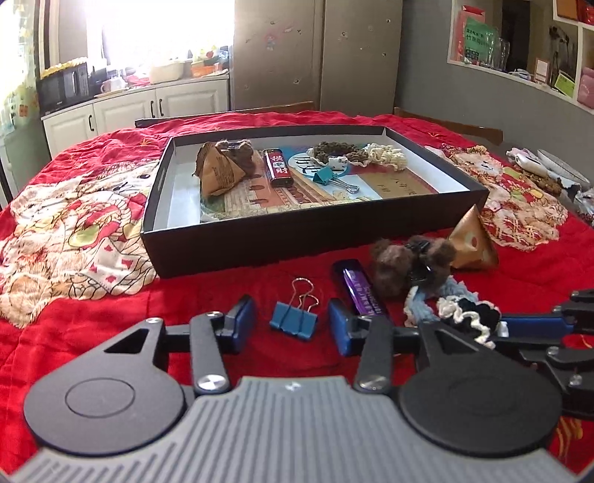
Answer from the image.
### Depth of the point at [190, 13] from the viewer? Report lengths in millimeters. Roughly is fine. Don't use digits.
One thousand four hundred forty-three millimetres.

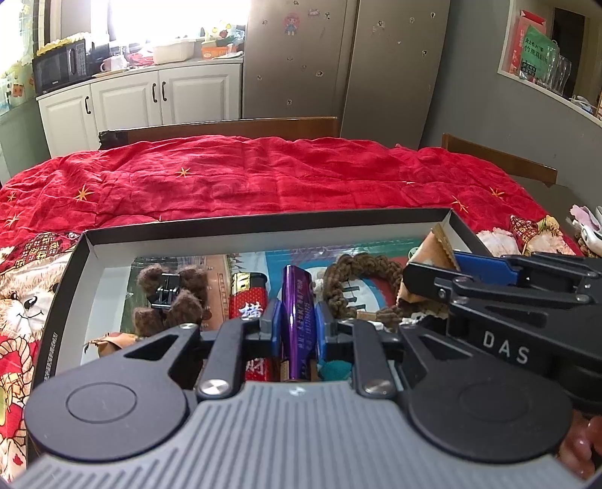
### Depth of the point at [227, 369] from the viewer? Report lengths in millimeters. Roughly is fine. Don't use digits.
Sixty-five millimetres.

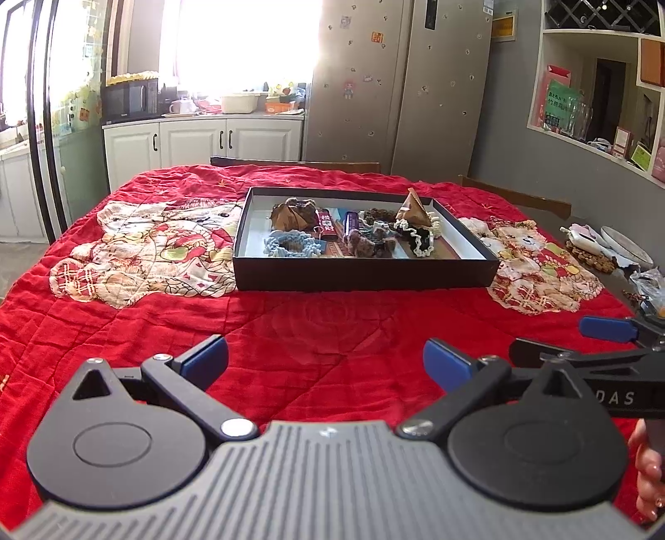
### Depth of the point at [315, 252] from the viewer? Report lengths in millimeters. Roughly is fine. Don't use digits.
Three hundred sixty-four millimetres.

